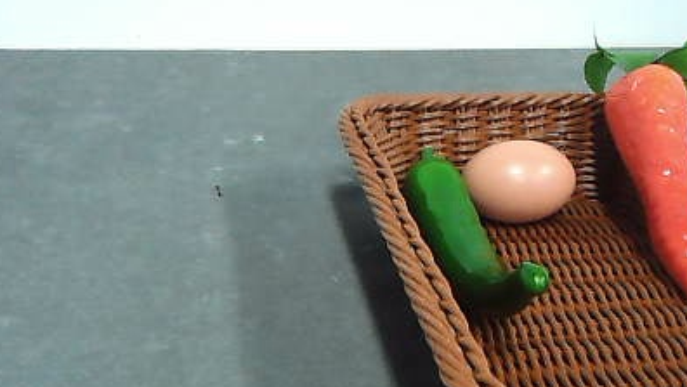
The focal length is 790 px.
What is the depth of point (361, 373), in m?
0.340
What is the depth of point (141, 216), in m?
0.452
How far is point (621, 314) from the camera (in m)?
0.364
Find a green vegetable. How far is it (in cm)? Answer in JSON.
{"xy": [438, 195], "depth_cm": 39.1}
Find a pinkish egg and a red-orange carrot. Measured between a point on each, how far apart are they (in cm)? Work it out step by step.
Pinkish egg: at (519, 181), depth ≈ 41.0 cm
Red-orange carrot: at (646, 103), depth ≈ 41.1 cm
Difference in the image plane ≈ 7.7 cm
Depth difference = 41.1 - 41.0 = 0.1 cm
Total distance = sqrt(difference in the image plane^2 + depth difference^2) = sqrt(7.7^2 + 0.1^2) = 7.7 cm
